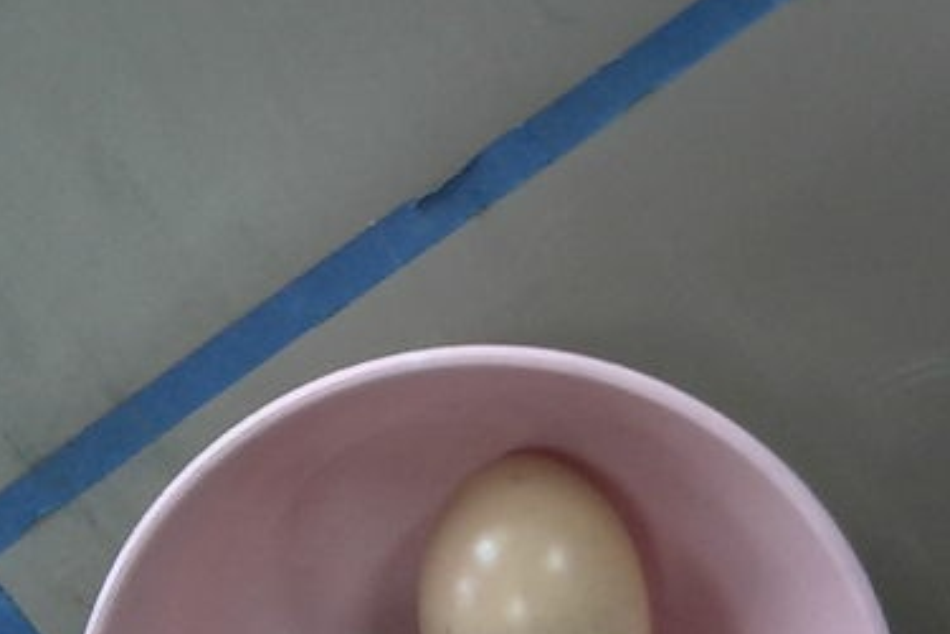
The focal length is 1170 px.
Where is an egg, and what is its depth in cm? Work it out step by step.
Position in the image: (533, 594)
Opposite edges: (422, 630), (644, 593)
Size in pixels = √((644 − 422)² + (630 − 593)²) = 225 px
Real size ≈ 4.2 cm
Depth = focal length × real size / size in pixels = 1170 × 4.2 / 225 = 21.8 cm
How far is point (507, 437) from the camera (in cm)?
22.0
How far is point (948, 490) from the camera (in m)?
0.241
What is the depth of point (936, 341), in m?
0.237
